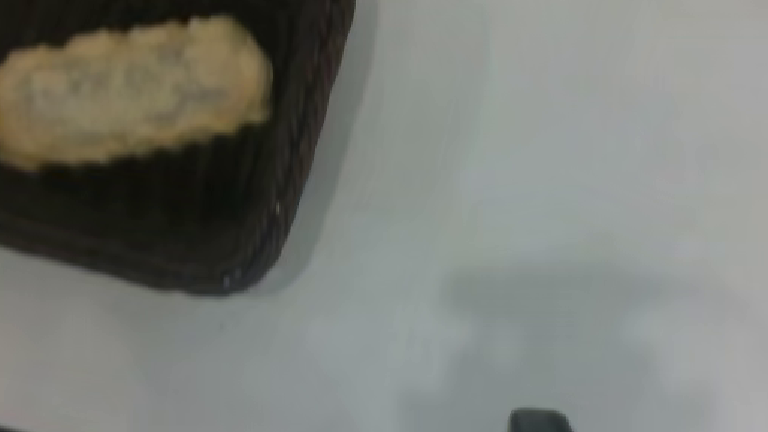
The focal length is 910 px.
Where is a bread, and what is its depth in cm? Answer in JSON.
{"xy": [109, 96], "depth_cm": 46.2}
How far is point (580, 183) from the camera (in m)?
0.51
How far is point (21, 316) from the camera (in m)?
0.52
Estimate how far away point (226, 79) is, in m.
0.46
